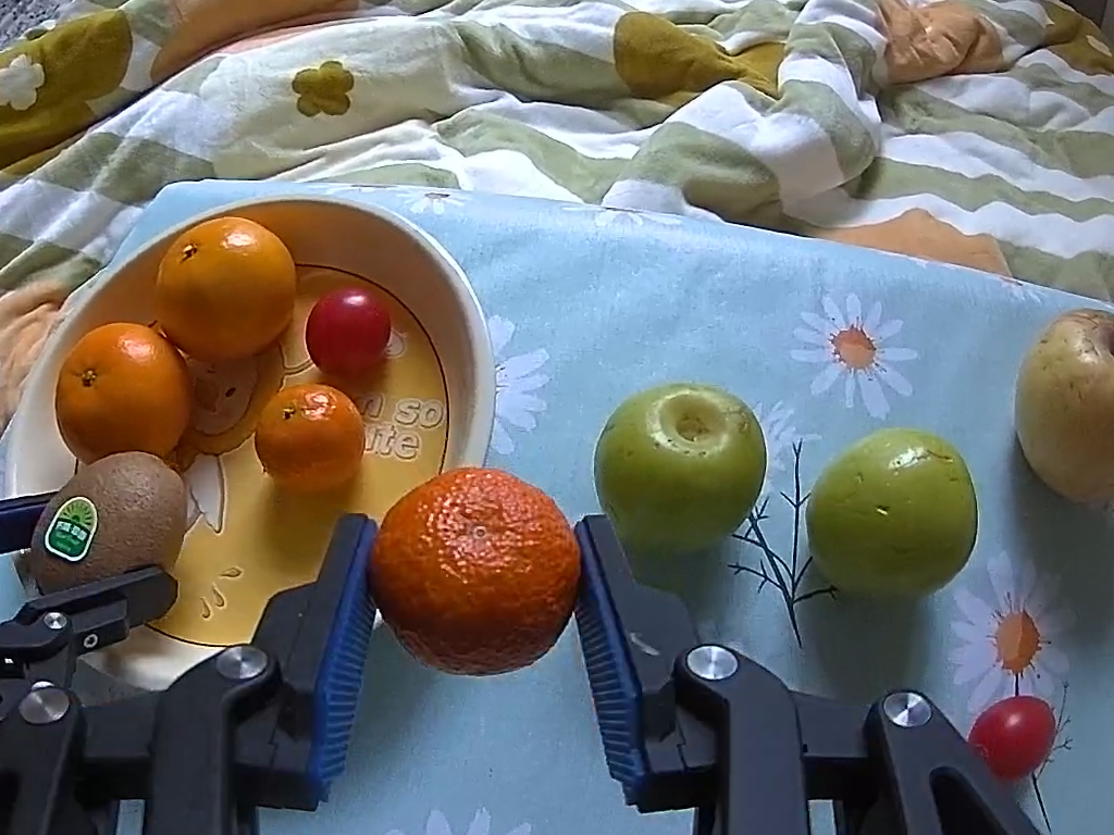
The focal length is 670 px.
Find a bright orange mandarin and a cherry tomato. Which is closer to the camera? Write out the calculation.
Bright orange mandarin: pixel (477, 565), depth ≈ 10.1 cm
Cherry tomato: pixel (349, 325), depth ≈ 23.4 cm
Compare the depths: 10.1 < 23.4
Closer to the camera: bright orange mandarin
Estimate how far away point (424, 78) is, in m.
0.619
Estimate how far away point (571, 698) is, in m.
0.185
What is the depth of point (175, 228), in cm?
27.1
